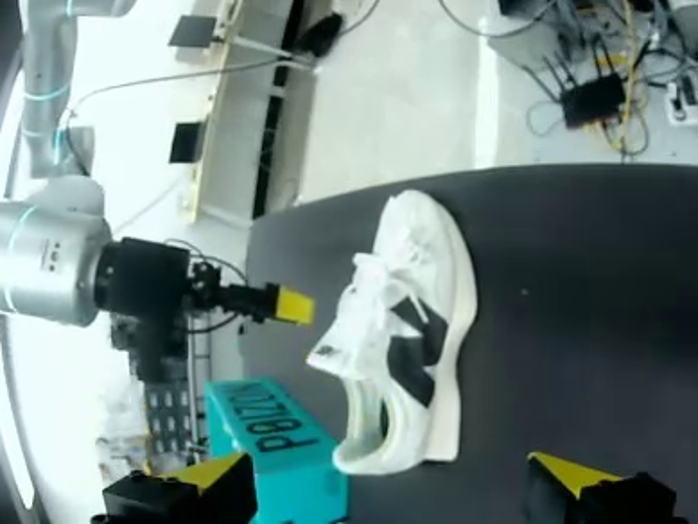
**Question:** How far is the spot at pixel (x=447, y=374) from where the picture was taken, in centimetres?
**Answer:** roughly 34.7 centimetres

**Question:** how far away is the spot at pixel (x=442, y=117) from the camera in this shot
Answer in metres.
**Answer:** roughly 1.512 metres

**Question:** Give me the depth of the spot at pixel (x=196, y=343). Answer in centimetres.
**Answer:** roughly 306.8 centimetres

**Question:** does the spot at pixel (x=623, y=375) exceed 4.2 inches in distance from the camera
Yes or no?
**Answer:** yes

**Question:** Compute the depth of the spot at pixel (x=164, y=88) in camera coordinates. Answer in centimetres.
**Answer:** roughly 282.3 centimetres

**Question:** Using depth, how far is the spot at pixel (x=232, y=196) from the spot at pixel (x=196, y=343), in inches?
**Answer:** roughly 52.0 inches

